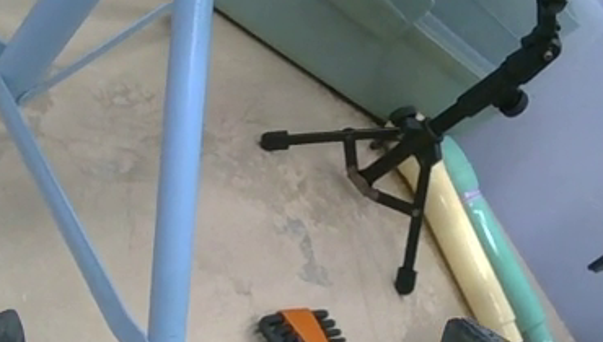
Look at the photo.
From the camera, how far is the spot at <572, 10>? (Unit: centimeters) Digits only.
64.3
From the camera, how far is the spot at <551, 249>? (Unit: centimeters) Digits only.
82.5
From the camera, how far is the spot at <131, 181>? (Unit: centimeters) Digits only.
43.0
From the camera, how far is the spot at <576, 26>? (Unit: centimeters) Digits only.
64.6
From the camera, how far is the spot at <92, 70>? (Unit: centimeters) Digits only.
46.0
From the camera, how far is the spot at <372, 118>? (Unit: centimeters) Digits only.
70.7
